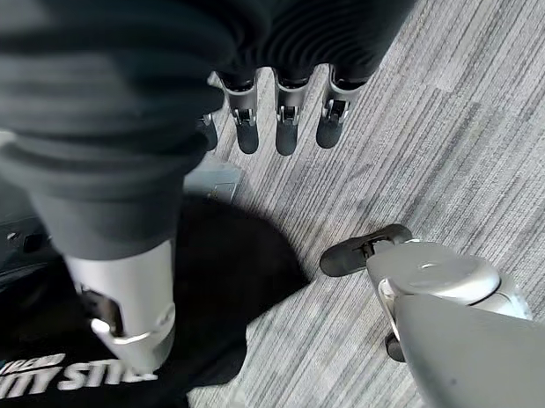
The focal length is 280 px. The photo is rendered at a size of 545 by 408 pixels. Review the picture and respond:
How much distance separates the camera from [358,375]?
1.944ft

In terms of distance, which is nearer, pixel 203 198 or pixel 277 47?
pixel 277 47

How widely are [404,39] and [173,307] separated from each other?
58.9cm

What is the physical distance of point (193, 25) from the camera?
0.054 m

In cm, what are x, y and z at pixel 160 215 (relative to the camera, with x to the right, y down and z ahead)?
(-2.7, 0.3, 6.6)

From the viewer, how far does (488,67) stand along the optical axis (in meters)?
0.481

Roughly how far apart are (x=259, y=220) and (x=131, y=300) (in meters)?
0.507

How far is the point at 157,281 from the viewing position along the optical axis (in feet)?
0.246

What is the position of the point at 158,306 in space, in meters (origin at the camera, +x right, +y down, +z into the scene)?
(-0.034, 0.030, 0.079)

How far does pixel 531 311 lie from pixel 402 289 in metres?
0.439

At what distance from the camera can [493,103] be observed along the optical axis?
0.485 metres

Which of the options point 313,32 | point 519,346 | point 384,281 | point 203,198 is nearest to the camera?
point 313,32

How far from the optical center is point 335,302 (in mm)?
586

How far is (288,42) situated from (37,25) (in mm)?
61

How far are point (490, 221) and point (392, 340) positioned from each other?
28.8 centimetres

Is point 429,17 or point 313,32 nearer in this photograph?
point 313,32

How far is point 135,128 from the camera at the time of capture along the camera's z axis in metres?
0.053

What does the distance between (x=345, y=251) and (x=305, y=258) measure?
3.52 inches

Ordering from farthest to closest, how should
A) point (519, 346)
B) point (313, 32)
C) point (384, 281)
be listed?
1. point (384, 281)
2. point (519, 346)
3. point (313, 32)

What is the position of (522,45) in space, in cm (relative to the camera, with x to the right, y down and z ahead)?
(39.6, -25.2, 46.4)

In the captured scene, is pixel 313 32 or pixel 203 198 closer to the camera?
pixel 313 32

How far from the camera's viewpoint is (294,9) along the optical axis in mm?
73

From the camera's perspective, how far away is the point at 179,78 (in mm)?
56
